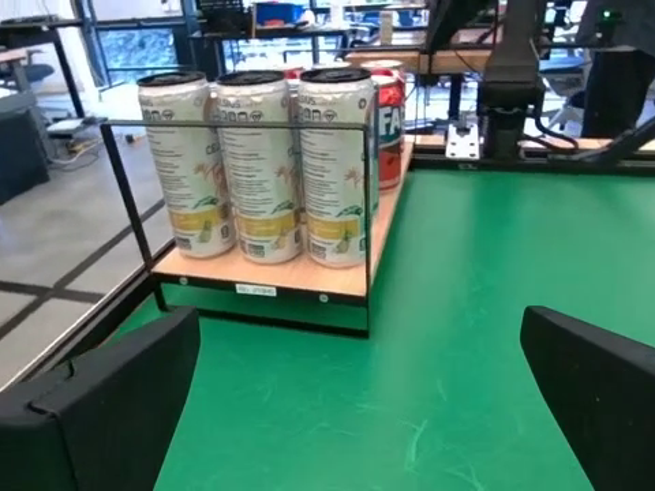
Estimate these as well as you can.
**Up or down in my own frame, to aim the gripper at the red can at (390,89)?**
up

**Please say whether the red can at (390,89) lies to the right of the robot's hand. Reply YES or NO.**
YES

